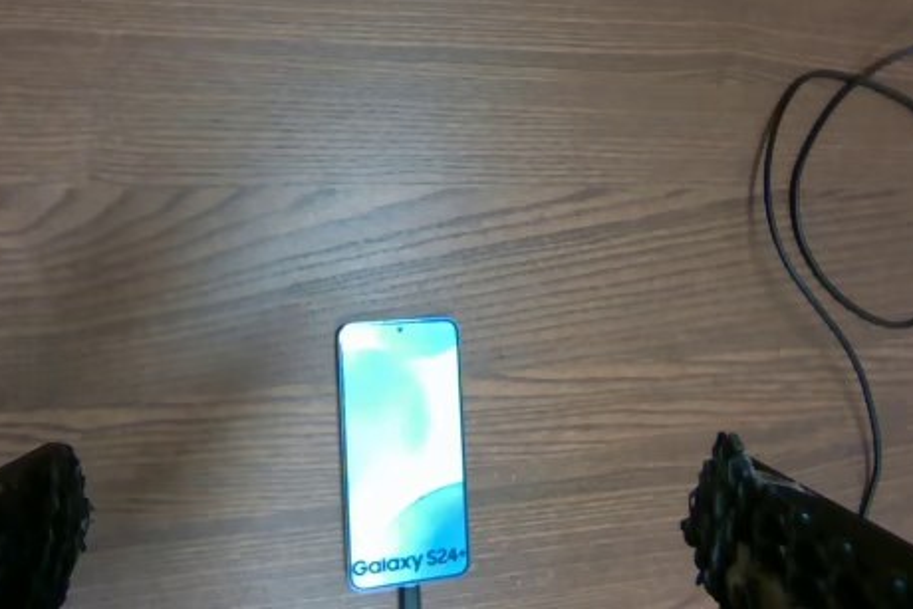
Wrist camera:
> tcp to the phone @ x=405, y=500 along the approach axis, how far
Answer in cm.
21.3 centimeters.
